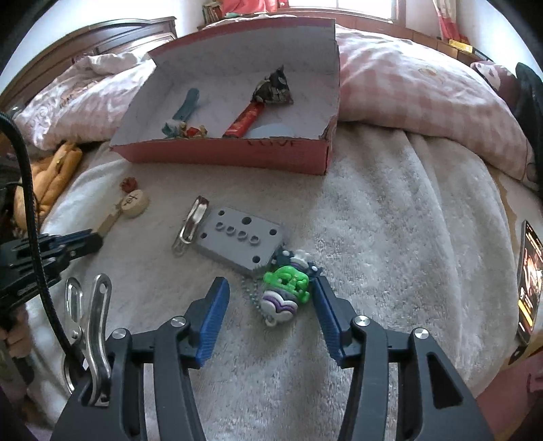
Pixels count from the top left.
Q1. The charm near [287, 288] closer than the surface at [320, 145]?
A1. yes

Q2. How long would a straight line from the charm near [287, 288] to the surface at [320, 145] be?
A2. roughly 4.2 inches

Q3. Please report the distance between the lens and the surface at [251, 354].
A3. 4.1 inches from the camera.

Q4. Which of the surface at [256, 131] and the surface at [129, 272] is at the front, depth-wise?
A4. The surface at [129, 272] is nearer.

Q5. The surface at [169, 309] or the surface at [240, 151], which one's closer?
A5. That's the surface at [169, 309].

